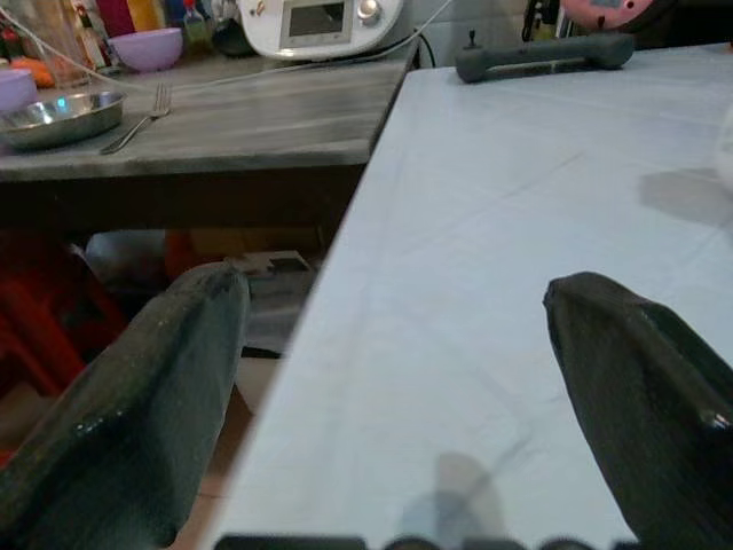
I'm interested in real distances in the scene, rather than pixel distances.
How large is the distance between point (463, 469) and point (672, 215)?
0.197 meters

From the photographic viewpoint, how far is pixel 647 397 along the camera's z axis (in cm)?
6.8

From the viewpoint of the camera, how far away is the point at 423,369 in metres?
0.173

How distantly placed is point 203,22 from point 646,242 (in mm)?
1050

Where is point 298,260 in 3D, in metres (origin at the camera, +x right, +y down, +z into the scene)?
(-0.154, -0.019, 1.054)

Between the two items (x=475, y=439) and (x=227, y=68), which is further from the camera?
(x=227, y=68)

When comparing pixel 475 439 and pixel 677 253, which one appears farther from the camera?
pixel 677 253

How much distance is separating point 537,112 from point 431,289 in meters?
0.304

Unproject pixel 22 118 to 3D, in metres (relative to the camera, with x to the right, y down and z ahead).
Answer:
(-0.442, -0.193, 0.598)

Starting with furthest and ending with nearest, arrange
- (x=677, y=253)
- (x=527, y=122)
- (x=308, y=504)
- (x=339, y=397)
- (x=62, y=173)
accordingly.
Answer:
(x=62, y=173)
(x=527, y=122)
(x=677, y=253)
(x=339, y=397)
(x=308, y=504)

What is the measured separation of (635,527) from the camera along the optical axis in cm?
7.3

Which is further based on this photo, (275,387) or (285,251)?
(285,251)

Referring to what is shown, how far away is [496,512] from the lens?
0.412ft

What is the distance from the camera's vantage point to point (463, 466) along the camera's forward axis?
0.138m

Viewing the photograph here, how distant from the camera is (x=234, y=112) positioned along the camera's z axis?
0.571 meters

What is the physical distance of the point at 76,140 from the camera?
0.538 m

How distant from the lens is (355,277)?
0.763 feet

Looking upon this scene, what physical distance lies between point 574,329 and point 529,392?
0.250 ft

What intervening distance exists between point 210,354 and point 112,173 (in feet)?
1.553

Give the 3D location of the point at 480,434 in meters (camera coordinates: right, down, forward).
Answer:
(0.036, 0.052, 0.146)

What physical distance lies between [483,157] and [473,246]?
137 millimetres

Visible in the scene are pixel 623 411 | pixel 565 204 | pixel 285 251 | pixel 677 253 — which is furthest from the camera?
pixel 285 251

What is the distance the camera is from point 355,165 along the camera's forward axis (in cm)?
41.8
